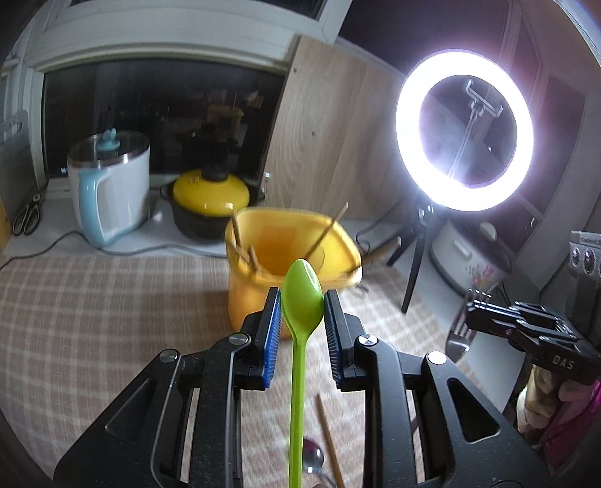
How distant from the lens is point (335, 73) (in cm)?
39.0

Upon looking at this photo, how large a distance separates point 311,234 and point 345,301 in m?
0.155

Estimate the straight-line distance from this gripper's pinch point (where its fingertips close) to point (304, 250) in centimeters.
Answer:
18.3

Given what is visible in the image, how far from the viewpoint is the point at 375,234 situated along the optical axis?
2.062ft

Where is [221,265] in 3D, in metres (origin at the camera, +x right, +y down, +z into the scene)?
(-0.131, 0.046, 0.360)

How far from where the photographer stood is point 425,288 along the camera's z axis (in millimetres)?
494

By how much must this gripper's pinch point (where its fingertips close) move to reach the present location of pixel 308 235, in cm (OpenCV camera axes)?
(0.9, -3.7, 17.6)

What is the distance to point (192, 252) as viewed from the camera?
360 mm

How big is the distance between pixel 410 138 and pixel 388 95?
274 millimetres

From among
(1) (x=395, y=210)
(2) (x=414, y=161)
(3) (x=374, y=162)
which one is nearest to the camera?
(2) (x=414, y=161)

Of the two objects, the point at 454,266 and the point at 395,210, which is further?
the point at 395,210

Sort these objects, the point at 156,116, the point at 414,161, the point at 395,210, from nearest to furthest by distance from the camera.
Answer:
the point at 414,161, the point at 156,116, the point at 395,210

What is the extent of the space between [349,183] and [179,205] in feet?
1.319

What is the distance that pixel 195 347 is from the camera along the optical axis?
0.792 ft

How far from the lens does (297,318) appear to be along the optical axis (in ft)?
0.352

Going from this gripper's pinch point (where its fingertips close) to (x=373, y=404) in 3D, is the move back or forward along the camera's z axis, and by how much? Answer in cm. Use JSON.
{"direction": "back", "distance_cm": 8.1}

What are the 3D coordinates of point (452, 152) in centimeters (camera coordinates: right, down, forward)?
(23.5, -13.2, 28.7)

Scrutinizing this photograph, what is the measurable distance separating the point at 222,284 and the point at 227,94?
1.309ft

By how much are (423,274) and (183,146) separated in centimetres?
67.5

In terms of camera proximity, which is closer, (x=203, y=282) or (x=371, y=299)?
(x=203, y=282)

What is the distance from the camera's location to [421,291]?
0.480 metres

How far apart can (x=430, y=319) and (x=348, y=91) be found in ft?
1.695

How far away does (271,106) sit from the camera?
479 millimetres

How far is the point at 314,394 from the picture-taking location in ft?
0.792

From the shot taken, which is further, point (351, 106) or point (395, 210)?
point (395, 210)

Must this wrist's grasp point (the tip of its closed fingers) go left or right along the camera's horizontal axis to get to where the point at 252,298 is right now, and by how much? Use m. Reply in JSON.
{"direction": "left", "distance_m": 0.046}

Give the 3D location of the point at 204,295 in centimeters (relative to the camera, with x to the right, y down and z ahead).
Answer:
(-14.0, 8.4, 30.5)
